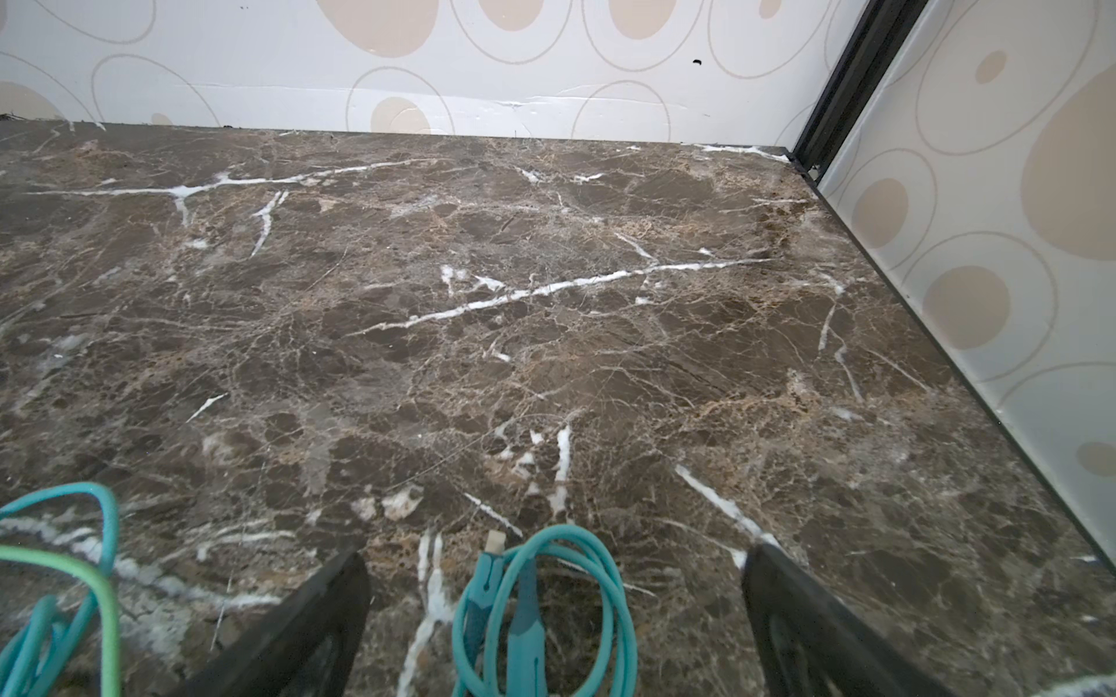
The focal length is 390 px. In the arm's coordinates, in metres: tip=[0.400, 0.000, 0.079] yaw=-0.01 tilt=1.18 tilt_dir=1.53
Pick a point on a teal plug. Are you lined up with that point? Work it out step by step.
Teal plug: pixel (525, 635)
Where the gripper would land if it went straight down: (548, 617)
Gap right in the image ~ -0.008 m
Gap up in the image ~ -0.008 m
Image right, in the arm's axes = (cos(yaw), sin(yaw)) = (cos(-0.01), sin(-0.01)) = (1.000, -0.010)
Image up, in the arm's axes = (-sin(yaw), cos(yaw)) = (0.010, 1.000)
Move = gap right * image right + gap up * image up = -0.008 * (1.000, -0.010) + (-0.008) * (0.010, 1.000) = (-0.008, -0.008) m
New position = tip + move = (0.400, 0.000) + (-0.008, -0.008) = (0.392, -0.008) m
Distance to move = sqrt((-0.008)**2 + (-0.008)**2) = 0.011 m
Lined up (within 0.02 m)? 0.011 < 0.02, so yes
